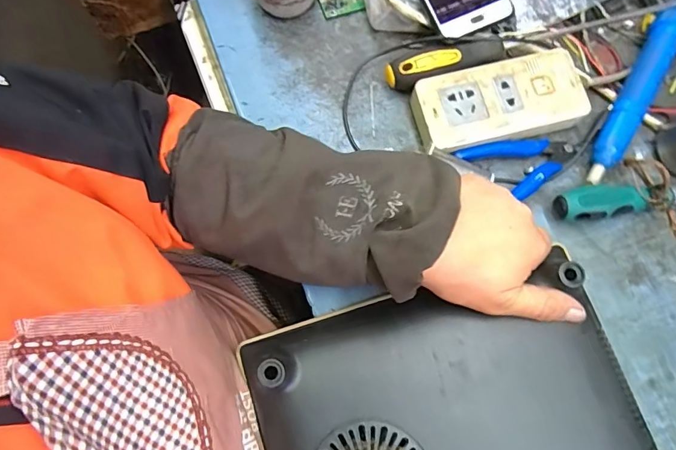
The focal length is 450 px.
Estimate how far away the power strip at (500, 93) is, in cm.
41.9
